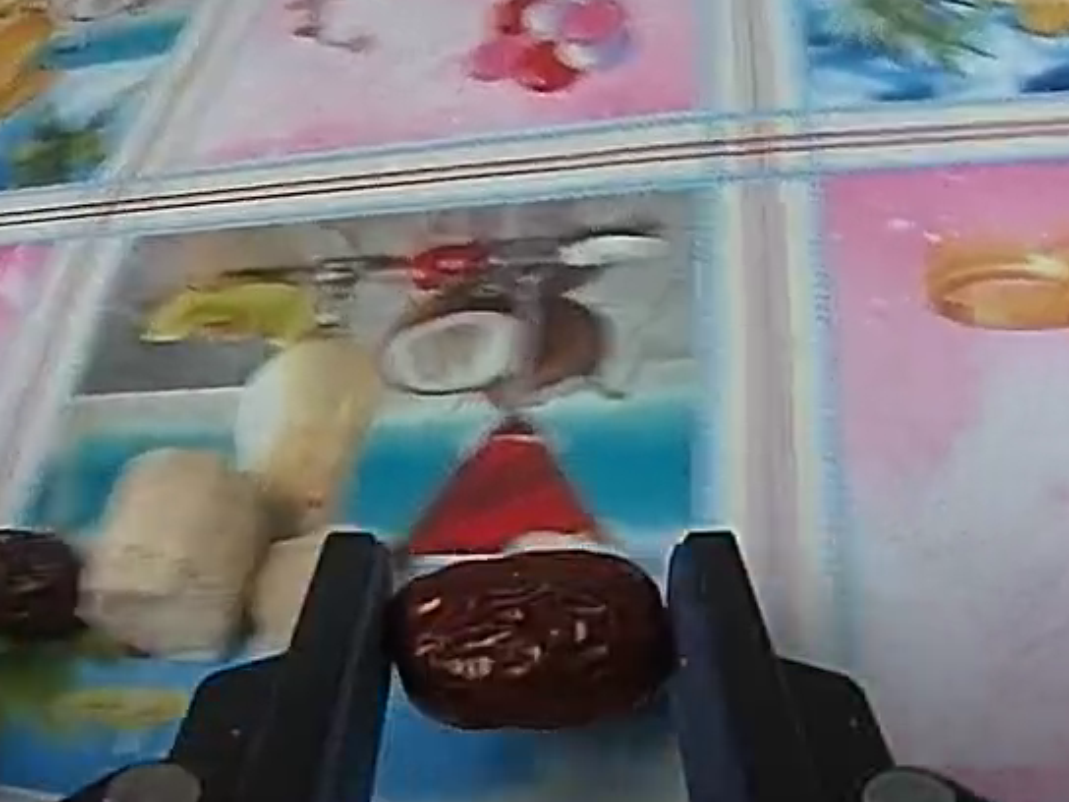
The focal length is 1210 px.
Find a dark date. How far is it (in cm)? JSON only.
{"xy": [529, 635], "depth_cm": 11.4}
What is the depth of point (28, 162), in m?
0.291
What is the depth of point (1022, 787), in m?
0.136
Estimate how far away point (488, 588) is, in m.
0.118
